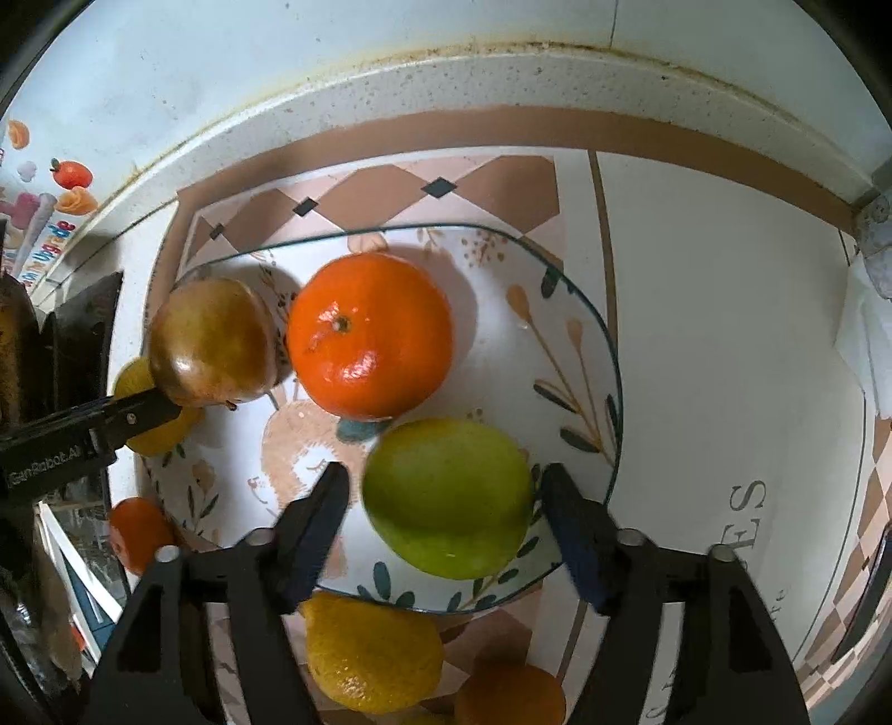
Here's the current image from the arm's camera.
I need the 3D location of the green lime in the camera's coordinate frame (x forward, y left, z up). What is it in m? (0.092, -0.002, -0.033)
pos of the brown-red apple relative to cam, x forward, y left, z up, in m (0.114, 0.090, 0.014)
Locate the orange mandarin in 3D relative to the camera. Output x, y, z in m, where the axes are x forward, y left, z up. (0.104, 0.022, 0.013)
